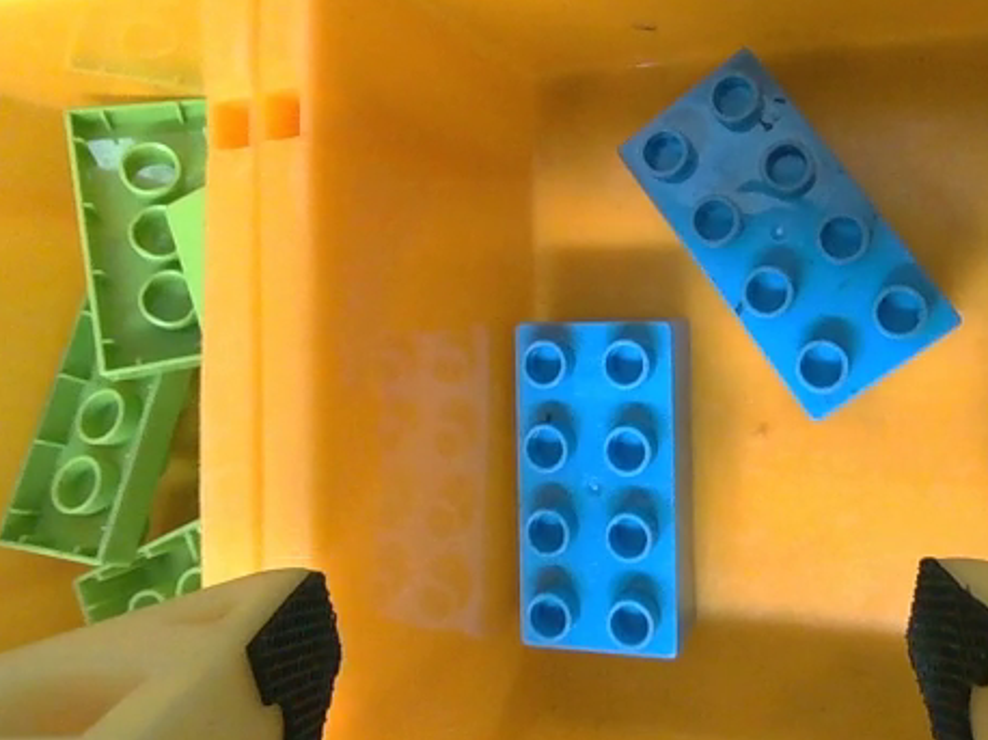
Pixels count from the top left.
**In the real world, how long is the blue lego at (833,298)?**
I make the blue lego at (833,298) about 61 millimetres.

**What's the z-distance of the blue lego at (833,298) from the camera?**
Around 149 millimetres.

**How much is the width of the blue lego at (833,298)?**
31 millimetres or so.

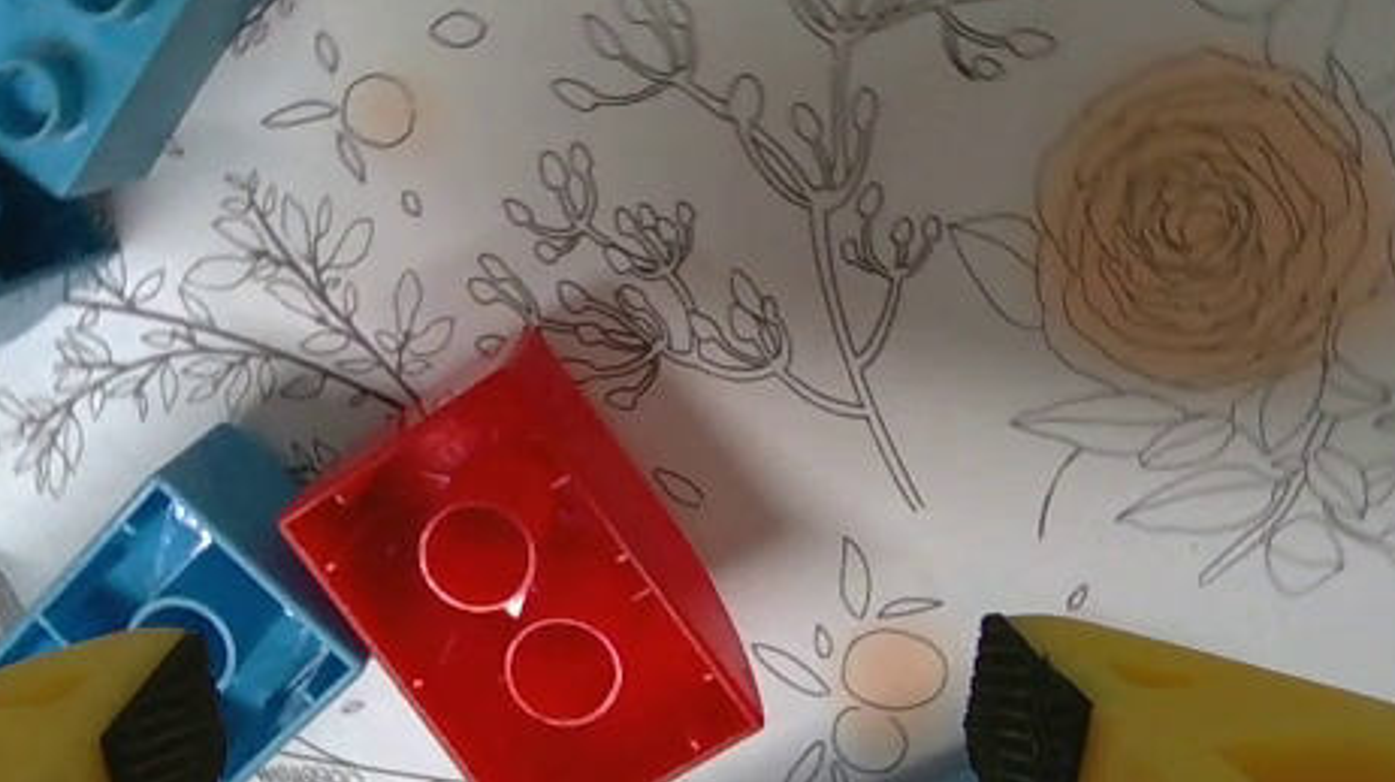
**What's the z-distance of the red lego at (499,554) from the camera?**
Around 127 millimetres.

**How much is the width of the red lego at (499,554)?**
34 millimetres or so.

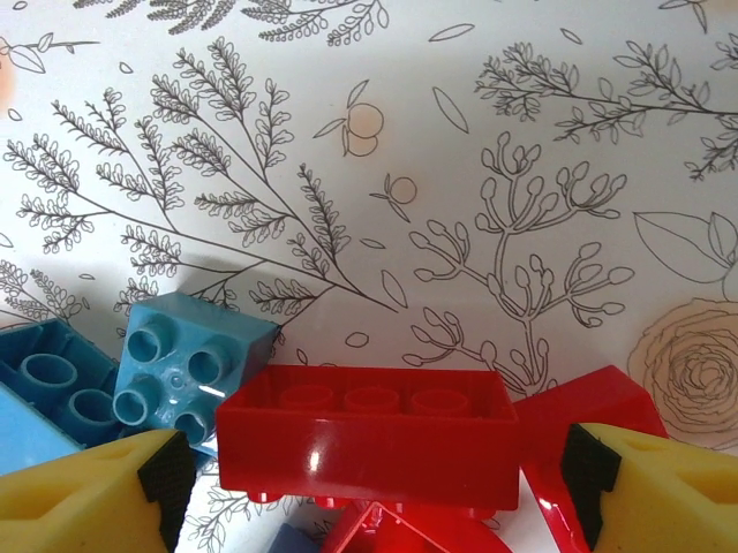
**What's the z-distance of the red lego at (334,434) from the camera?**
Around 87 millimetres.

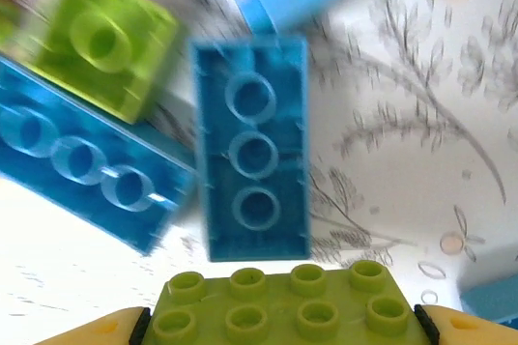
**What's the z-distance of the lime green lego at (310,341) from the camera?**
Around 76 millimetres.

